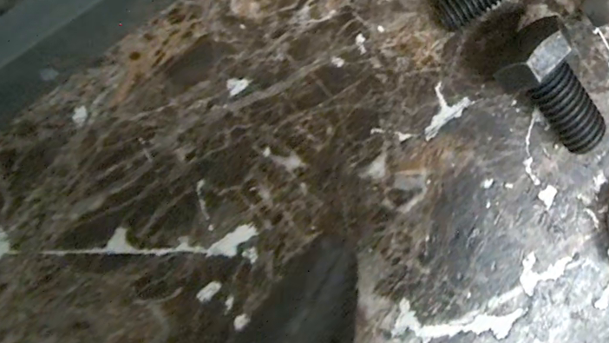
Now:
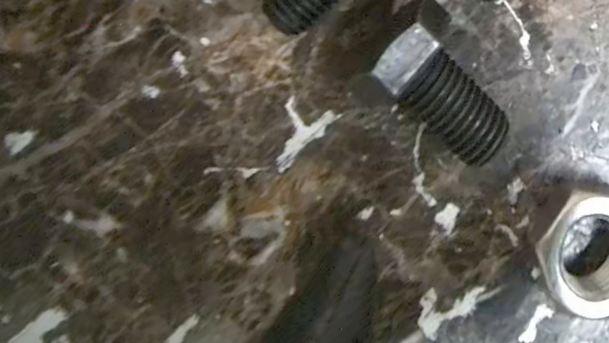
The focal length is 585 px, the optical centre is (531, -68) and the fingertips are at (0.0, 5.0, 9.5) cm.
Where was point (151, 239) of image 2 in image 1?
[326, 179]
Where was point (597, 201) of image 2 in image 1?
out of view
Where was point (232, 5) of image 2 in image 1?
[402, 4]
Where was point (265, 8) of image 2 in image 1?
[433, 8]
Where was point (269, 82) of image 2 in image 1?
[424, 68]
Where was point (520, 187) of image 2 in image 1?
[603, 180]
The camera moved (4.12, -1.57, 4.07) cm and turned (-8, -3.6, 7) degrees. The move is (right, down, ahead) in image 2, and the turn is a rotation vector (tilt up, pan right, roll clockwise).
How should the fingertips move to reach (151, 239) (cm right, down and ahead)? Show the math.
In image 1: (326, 179)
Lens distortion: small
With the camera's turn undone = (326, 179) rotated by (8, 3.6, -7) degrees = (400, 103)
Shift in x = 400 - 151 = 249 px
Pixels from centre = 400 - 531 = -131 px
Depth = (focal length * move right - pixels from centre * move ahead) / shift = (585 * 4.12 - (-131) * 4.07) / 249 = (2410.2 - (-533.17)) / 249 = 2943.37 / 249 = 11.8 cm
Right of the camera ≈ -7.7 cm
Down from the camera ≈ 5.8 cm
Offset = (right, down, depth) - fingertips = (-7.7, 5.8, 11.8) - (0.0, 5.0, 9.5) = (-7.7, 0.8, 2.3) cm
Would closing now pinch that exact spot? no
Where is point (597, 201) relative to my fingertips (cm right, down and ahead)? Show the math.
In image 1: out of view, so can't triangulate
Depth by eye ≈ 12.8 cm
Right of the camera ≈ 1.4 cm
Down from the camera ≈ 5.5 cm
Offset = (right, down, depth) - fingertips = (1.4, 5.5, 12.8) - (0.0, 5.0, 9.5) = (1.4, 0.5, 3.3) cm
Would closing now pinch that exact spot? no
